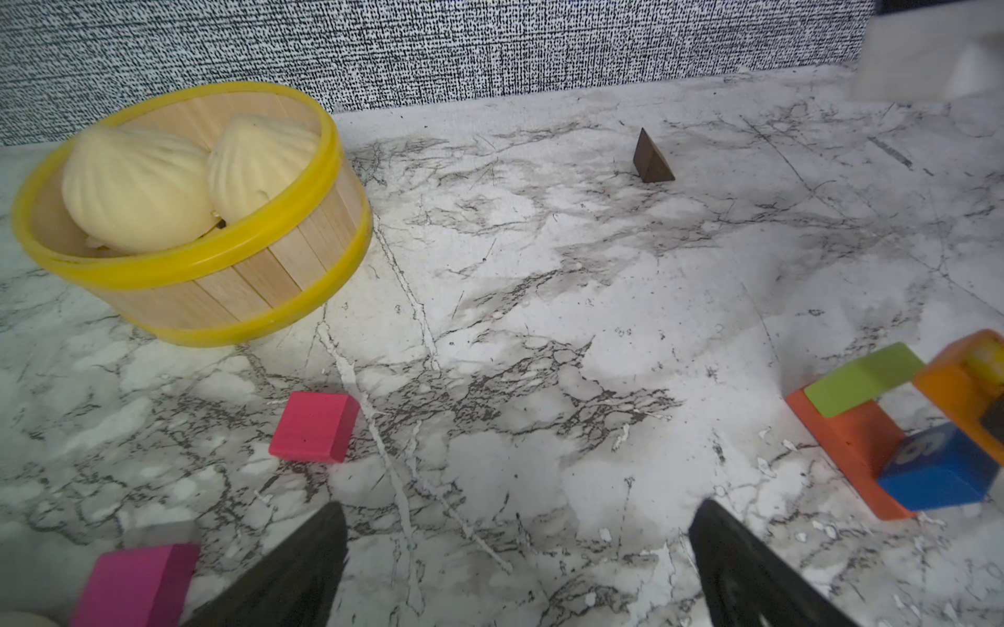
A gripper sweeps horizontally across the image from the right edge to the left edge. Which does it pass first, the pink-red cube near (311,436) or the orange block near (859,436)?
The orange block

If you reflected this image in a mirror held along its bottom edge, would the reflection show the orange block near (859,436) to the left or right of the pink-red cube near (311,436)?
Right

